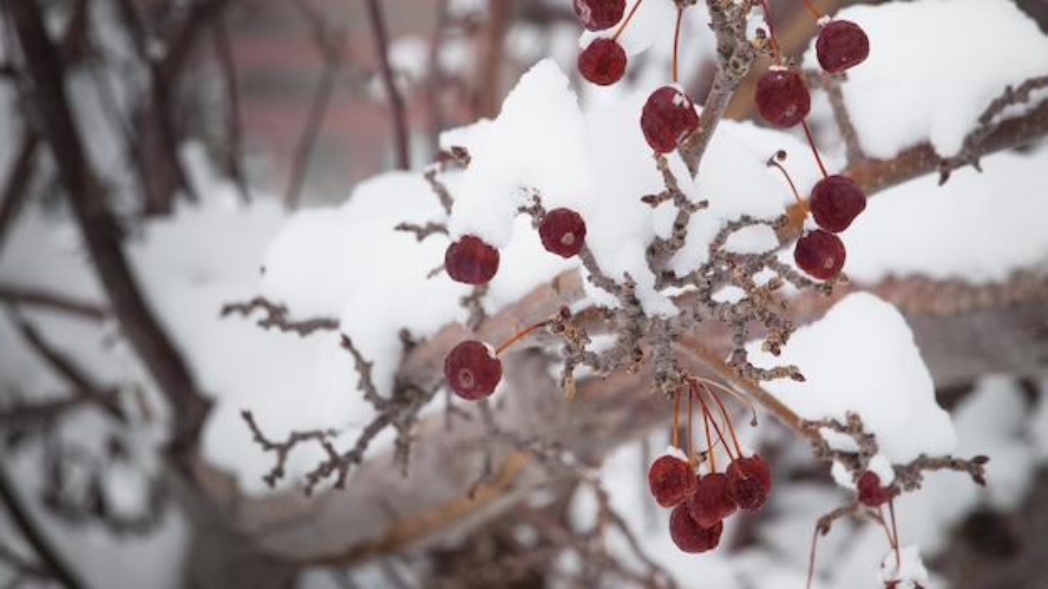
**Report the depth value at the snow mound on branch at (866, 379).**
The camera's distance to the snow mound on branch at (866, 379) comes out to 28.4 cm.

**I'd like the distance from the camera to the red fruit on stem at (668, 119).**
The distance from the camera to the red fruit on stem at (668, 119) is 22.6 cm.

**What's the camera's distance to the surface at (841, 353)?**
From the lens, the surface at (841, 353) is about 29.4 cm away.

**i need the depth for the surface at (677, 494)**
The camera sees the surface at (677, 494) at a depth of 24.1 cm.

**Depth of the surface at (878, 245) from the viewer?**
In camera coordinates, the surface at (878, 245) has a depth of 33.1 cm.

**What is the distance between the camera and the surface at (544, 419)?**
From the look of it, the surface at (544, 419) is 33.4 cm from the camera.

**Length of the straight line joining the red fruit on stem at (668, 119) and the surface at (841, 353)?**
Going straight from the red fruit on stem at (668, 119) to the surface at (841, 353) covers 8.9 cm.

